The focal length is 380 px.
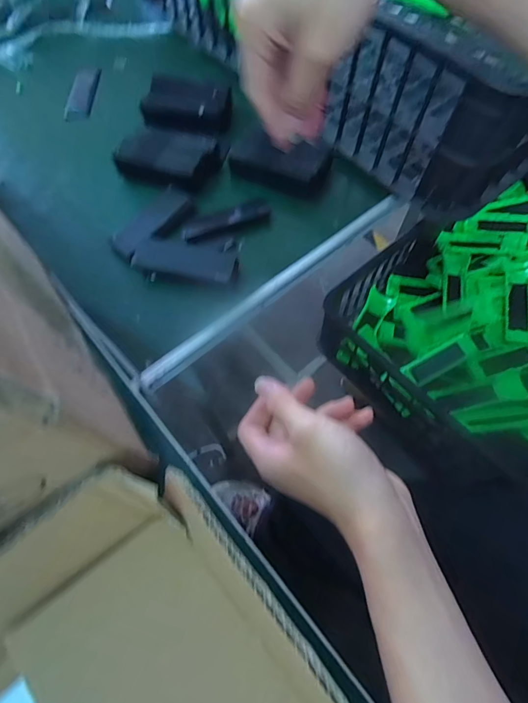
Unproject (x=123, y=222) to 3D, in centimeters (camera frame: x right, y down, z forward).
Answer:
(-14.7, -13.6, 40.0)

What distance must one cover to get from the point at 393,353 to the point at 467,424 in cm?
16.5

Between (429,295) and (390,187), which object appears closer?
(390,187)

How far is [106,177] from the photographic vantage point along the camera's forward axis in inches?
17.12

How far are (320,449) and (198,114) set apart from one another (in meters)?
0.390

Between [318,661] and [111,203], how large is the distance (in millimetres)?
431

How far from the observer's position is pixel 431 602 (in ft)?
0.663

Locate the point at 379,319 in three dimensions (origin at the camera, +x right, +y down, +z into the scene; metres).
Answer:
(0.218, -0.061, 0.720)

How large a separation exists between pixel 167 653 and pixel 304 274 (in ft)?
1.120

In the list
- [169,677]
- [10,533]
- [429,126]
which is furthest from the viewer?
[429,126]

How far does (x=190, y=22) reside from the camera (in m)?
0.531

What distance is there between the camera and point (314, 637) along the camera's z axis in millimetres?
226

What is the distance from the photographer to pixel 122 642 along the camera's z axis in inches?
10.95

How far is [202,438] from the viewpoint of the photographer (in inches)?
37.83

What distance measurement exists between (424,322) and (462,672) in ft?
1.891

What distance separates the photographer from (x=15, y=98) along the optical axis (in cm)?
49.6

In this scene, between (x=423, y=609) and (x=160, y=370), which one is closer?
(x=423, y=609)

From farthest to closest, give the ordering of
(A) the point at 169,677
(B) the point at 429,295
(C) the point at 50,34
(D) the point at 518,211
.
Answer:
(D) the point at 518,211 > (B) the point at 429,295 > (C) the point at 50,34 > (A) the point at 169,677

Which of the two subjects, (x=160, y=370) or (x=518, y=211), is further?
(x=518, y=211)

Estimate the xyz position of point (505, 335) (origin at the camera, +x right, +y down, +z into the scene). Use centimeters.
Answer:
(41.6, -2.7, 65.7)

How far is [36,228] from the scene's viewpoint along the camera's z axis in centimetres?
40.4

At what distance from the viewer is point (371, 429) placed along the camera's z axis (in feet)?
3.411

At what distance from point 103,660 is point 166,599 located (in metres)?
0.085
